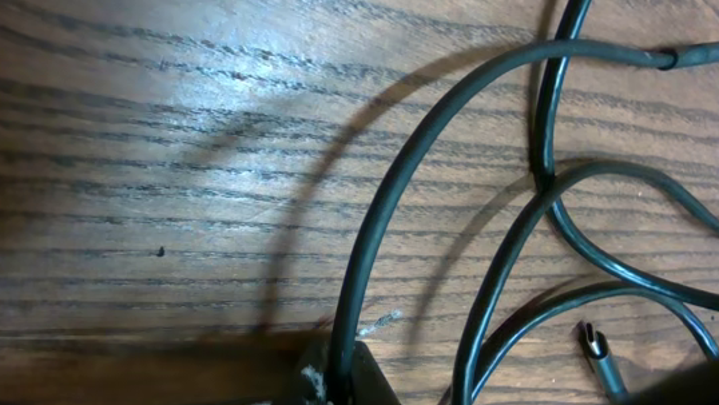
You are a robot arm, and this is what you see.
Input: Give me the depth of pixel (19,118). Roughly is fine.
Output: around 6 cm
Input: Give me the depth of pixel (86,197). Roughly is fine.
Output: around 7 cm
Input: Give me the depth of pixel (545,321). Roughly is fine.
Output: around 14 cm
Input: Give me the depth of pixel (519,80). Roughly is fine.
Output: around 11 cm
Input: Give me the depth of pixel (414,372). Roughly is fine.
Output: around 11 cm
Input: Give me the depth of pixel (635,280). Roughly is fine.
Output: around 15 cm
